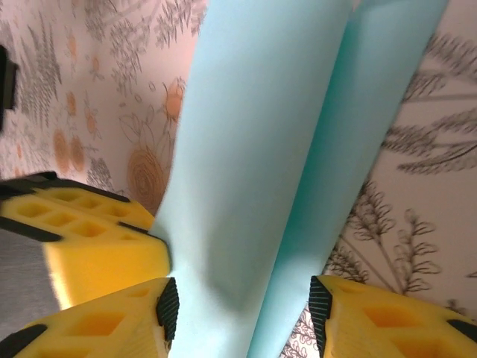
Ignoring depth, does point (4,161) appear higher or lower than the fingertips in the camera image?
higher

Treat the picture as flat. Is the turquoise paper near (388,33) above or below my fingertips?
above

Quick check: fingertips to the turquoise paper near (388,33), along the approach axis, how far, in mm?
12

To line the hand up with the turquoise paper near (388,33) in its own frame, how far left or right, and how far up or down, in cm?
3.6 to the right and 7.4 up

